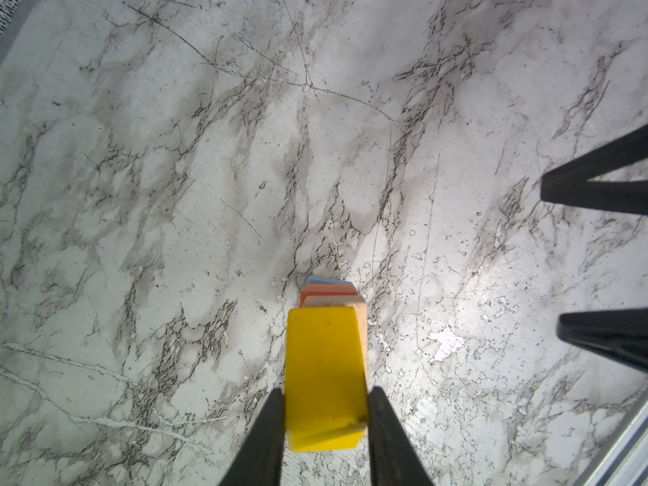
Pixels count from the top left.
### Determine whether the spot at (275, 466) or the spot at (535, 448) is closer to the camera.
the spot at (275, 466)

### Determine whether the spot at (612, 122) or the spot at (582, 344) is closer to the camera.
the spot at (582, 344)

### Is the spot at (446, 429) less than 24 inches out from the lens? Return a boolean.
true

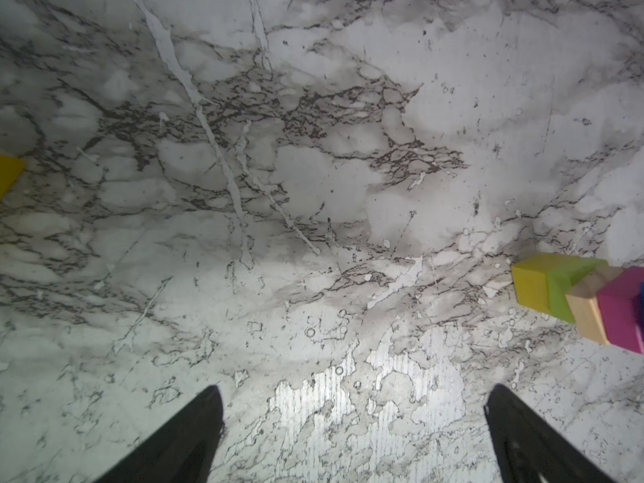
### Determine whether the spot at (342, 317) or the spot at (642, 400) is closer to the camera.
the spot at (342, 317)

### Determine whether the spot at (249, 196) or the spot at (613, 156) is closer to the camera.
the spot at (249, 196)

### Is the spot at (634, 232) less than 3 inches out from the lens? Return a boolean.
false

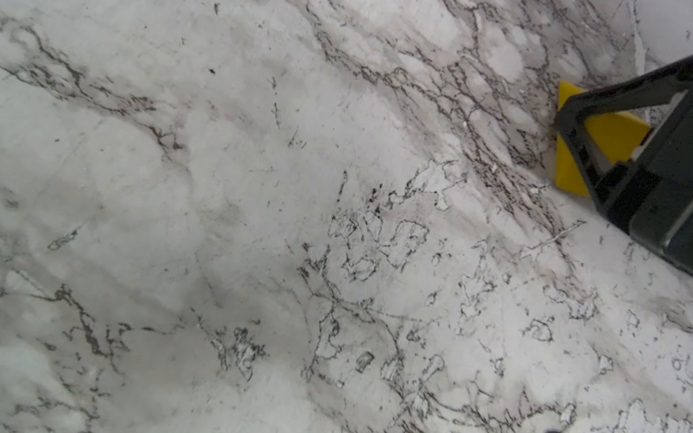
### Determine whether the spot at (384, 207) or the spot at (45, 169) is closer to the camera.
the spot at (45, 169)

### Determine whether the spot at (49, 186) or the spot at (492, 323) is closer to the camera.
the spot at (49, 186)

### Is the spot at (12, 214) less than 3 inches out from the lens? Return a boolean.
false

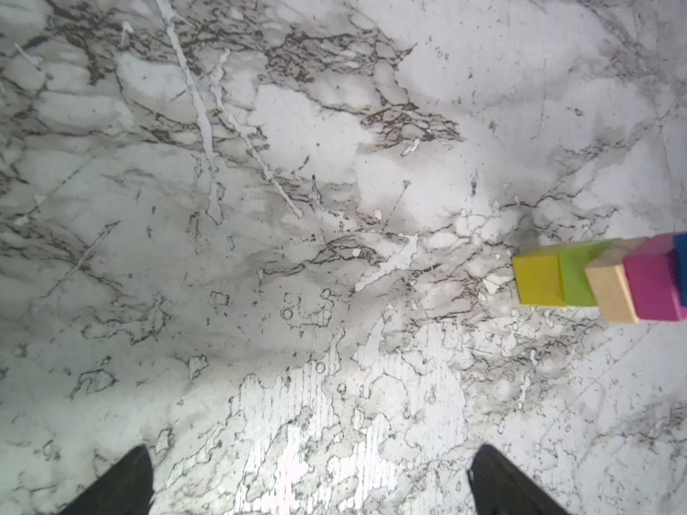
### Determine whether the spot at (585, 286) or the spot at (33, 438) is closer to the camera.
the spot at (33, 438)

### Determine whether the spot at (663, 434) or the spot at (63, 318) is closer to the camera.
the spot at (63, 318)

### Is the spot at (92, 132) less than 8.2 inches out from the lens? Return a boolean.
true

